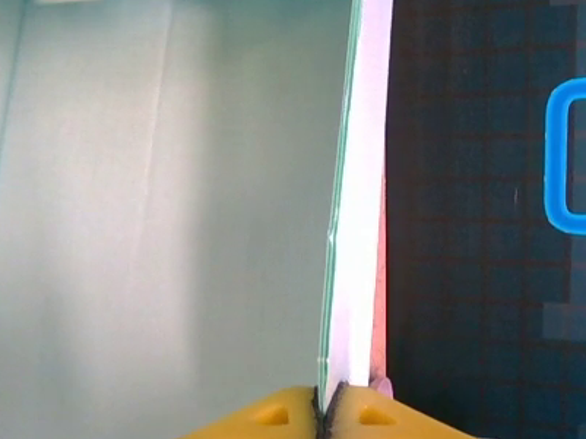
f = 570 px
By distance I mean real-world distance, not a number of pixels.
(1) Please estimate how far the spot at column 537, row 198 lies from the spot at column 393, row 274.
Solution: around 14.8 cm
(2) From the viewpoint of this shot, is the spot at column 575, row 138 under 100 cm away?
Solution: yes
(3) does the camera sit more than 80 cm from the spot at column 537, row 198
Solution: no
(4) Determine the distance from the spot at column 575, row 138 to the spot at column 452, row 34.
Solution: around 14.0 cm
